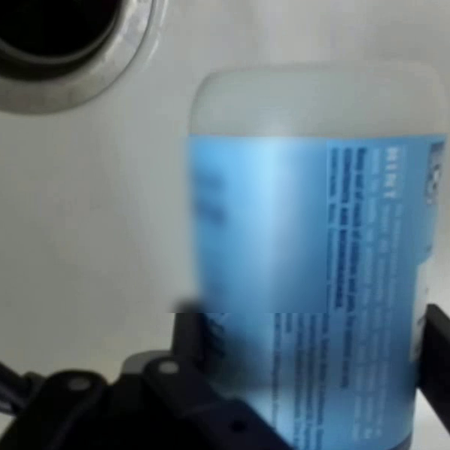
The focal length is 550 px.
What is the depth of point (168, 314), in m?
0.31
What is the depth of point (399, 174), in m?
0.12
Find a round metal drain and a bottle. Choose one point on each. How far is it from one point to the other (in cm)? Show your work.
Round metal drain: at (31, 95), depth ≈ 25.4 cm
Bottle: at (318, 256), depth ≈ 12.9 cm
Difference across the image ≈ 13.1 cm
Depth difference = 25.4 − 12.9 = 12.5 cm
Straight-line distance = √(difference across the image² + depth difference²) = √(13.1² + 12.5²) = 18.1 cm
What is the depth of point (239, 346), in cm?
14.3
